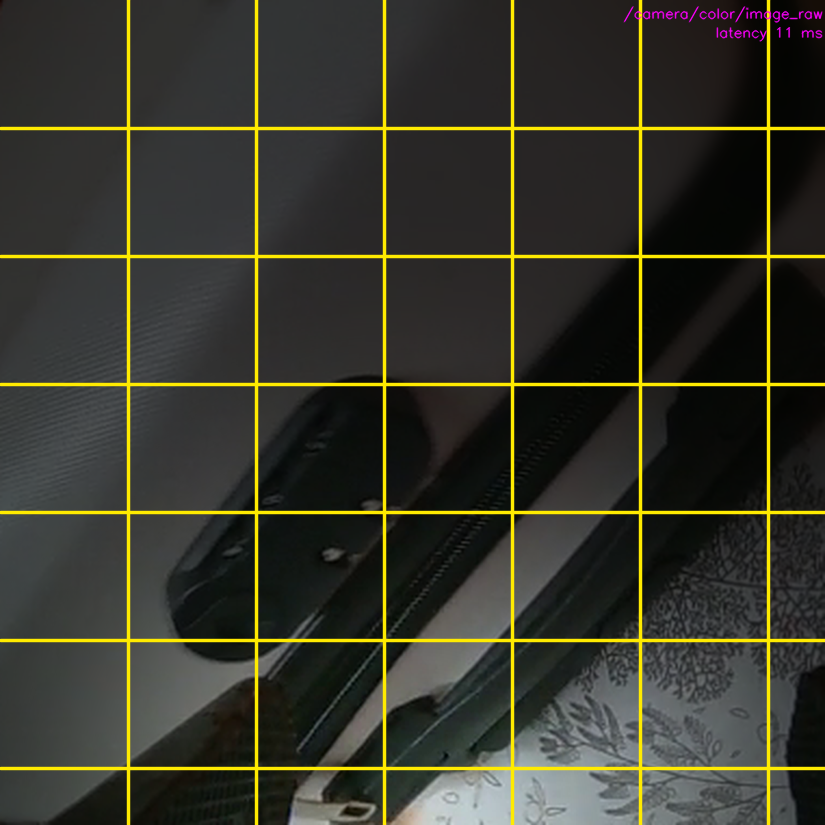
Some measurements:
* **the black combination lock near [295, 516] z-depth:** 182mm.
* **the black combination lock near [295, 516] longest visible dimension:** 80mm.
